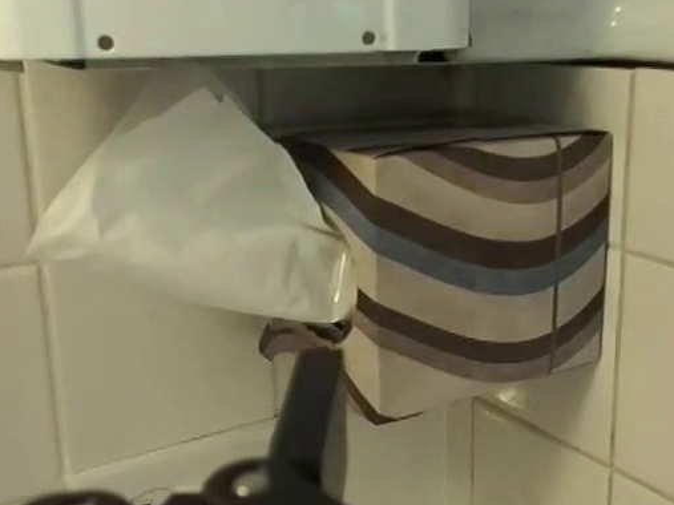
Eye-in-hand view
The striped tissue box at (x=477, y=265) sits 40cm from the camera.
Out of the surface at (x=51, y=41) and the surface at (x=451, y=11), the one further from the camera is the surface at (x=451, y=11).
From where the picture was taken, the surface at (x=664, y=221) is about 41cm away.
